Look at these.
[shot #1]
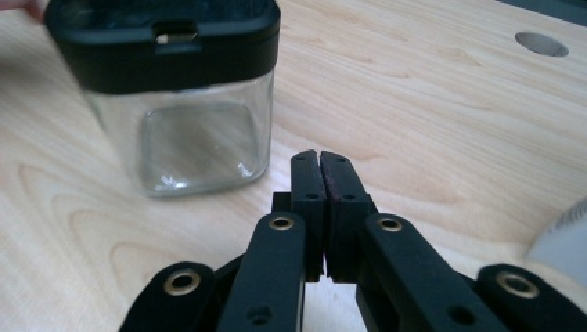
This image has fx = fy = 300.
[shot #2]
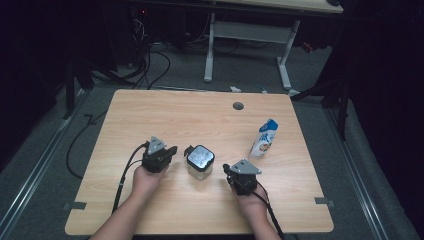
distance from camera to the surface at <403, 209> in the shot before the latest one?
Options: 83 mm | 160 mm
160 mm
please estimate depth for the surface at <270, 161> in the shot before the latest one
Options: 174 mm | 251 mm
174 mm
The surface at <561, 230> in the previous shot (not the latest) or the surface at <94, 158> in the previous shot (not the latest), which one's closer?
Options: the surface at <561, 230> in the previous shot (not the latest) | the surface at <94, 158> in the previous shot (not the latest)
the surface at <561, 230> in the previous shot (not the latest)
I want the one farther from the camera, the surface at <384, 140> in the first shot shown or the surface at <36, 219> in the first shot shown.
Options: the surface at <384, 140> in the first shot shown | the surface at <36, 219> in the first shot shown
the surface at <384, 140> in the first shot shown
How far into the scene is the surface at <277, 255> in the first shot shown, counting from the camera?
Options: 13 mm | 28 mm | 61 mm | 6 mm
61 mm
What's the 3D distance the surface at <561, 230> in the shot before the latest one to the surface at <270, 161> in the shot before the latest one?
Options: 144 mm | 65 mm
144 mm
